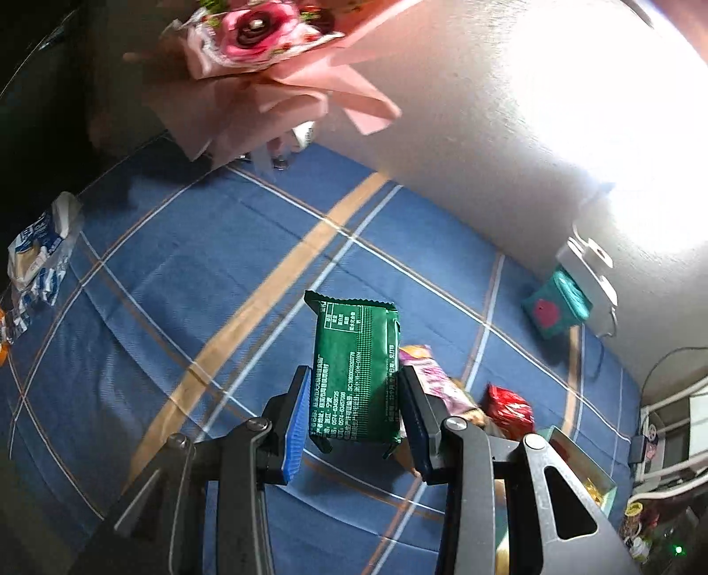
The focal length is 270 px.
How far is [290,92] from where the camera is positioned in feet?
0.554

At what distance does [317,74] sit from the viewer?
0.179 metres

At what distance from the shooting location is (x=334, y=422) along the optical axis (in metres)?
0.107

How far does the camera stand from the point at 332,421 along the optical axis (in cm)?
10.7

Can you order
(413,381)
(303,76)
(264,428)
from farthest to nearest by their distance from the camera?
1. (303,76)
2. (413,381)
3. (264,428)

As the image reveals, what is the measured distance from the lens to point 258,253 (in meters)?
0.285

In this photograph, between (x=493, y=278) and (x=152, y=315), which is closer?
(x=152, y=315)

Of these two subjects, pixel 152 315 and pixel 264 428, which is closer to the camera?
pixel 264 428

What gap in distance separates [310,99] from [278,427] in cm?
23.4

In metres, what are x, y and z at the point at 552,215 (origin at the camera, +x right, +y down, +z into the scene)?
(0.296, -0.131, 0.306)

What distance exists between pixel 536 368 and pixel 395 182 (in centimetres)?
35.6

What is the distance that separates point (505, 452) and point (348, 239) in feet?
0.959

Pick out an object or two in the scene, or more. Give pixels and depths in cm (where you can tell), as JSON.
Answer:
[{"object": "blue-white wrapper", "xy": [37, 256]}, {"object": "dark green snack packet", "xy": [356, 371], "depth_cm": 11.7}, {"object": "pink bouquet", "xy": [265, 89], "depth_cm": 17.3}]

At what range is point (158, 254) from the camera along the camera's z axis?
0.251 meters

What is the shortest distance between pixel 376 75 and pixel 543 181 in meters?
0.276

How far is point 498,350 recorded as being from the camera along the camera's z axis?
0.305 meters

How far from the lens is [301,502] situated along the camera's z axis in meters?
0.185

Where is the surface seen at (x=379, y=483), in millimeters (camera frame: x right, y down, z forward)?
(25, 165, 209)
